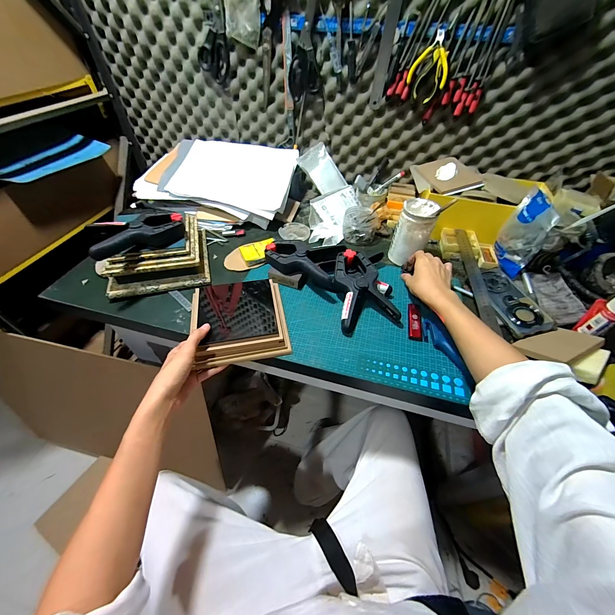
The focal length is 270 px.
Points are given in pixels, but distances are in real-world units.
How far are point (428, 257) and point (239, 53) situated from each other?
0.657 meters

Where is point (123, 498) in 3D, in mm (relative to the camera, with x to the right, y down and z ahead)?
(-201, 208, 298)

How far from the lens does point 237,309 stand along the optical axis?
1.332 metres

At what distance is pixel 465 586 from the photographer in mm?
823

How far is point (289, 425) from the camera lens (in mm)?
1119

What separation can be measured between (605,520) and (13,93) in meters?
1.175

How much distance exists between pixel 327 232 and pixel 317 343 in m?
0.307

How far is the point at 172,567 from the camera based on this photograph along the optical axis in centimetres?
43.5

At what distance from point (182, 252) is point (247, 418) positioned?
70.1 centimetres

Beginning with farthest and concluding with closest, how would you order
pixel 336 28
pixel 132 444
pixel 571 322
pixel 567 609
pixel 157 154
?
pixel 157 154
pixel 336 28
pixel 571 322
pixel 132 444
pixel 567 609

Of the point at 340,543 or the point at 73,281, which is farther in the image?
the point at 73,281

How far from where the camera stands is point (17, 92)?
62.9 cm

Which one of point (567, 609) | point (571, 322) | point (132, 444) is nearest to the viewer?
point (567, 609)

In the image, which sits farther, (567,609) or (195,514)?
(195,514)

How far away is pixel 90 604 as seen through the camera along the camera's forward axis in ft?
0.815

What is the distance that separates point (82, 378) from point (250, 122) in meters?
0.847

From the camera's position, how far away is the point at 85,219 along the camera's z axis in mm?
808

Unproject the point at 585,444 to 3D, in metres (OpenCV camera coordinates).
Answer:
(0.247, 0.122, 0.243)

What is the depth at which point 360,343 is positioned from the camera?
1.593ft

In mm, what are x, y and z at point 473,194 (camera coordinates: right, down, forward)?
(378, -257, 624)

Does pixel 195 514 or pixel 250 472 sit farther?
pixel 250 472

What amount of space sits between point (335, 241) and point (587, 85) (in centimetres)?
56.6

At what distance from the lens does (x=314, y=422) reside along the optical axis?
1.132 metres
